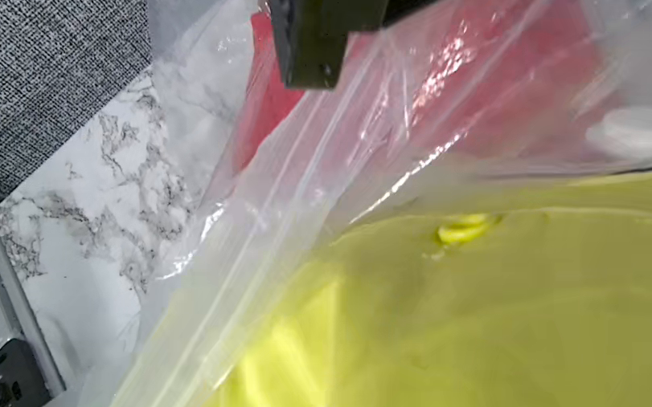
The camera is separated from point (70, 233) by 54.0 centimeters.
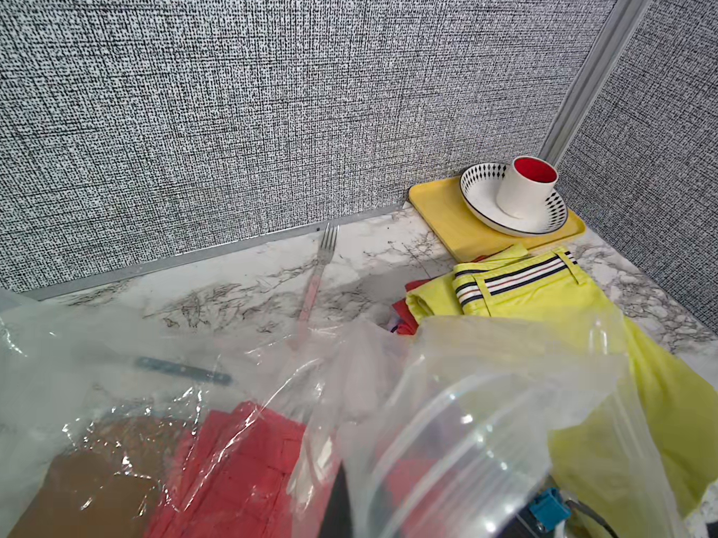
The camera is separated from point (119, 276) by 49.8 centimeters.
